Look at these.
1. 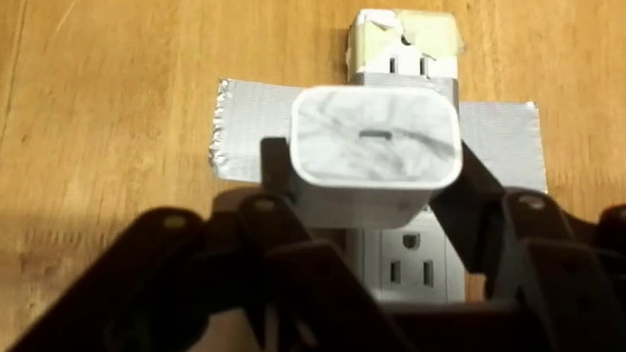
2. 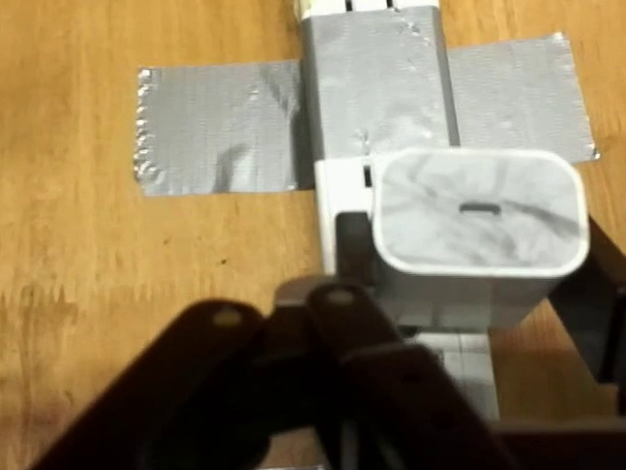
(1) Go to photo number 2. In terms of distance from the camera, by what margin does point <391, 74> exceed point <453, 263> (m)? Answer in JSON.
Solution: {"answer_m": 0.08}
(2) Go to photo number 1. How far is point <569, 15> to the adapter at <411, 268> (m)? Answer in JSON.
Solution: {"answer_m": 0.16}
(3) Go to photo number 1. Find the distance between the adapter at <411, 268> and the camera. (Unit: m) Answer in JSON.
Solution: {"answer_m": 0.23}
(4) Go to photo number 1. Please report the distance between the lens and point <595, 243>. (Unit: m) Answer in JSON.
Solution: {"answer_m": 0.13}
